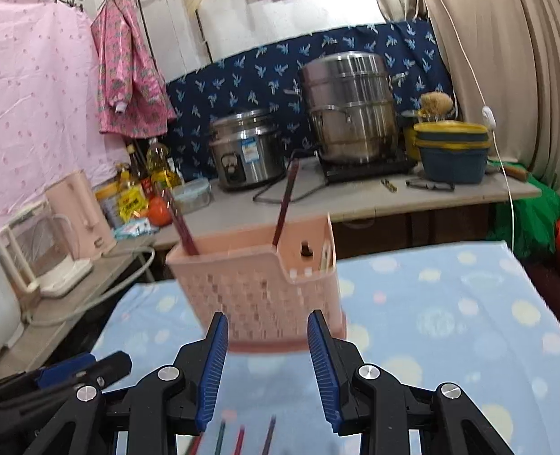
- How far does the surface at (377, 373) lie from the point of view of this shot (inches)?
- ~2.8in
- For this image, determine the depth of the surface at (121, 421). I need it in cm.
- ~5.5cm
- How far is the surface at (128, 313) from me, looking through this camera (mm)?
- ~464mm
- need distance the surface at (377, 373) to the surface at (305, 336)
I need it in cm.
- ~24.9cm
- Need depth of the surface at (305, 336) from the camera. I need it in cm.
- ~30.6cm
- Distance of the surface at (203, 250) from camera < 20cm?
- no
